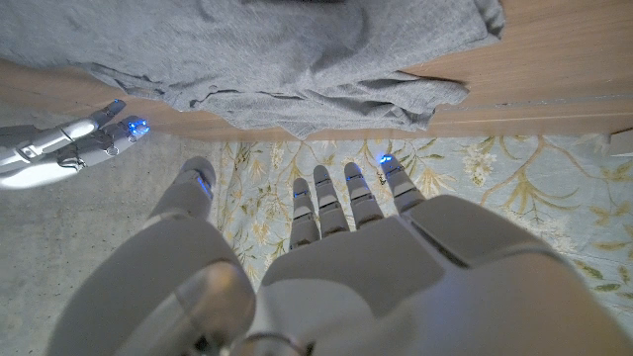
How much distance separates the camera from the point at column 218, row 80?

approx. 302 mm

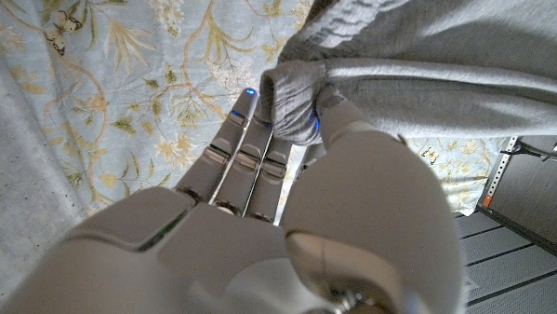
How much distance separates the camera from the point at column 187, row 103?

approx. 551 mm

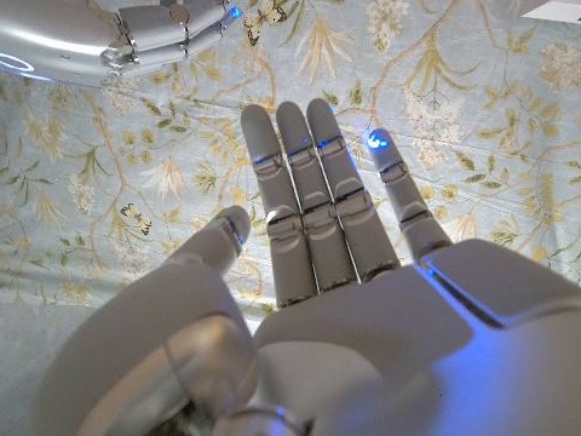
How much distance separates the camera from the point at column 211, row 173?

approx. 643 mm

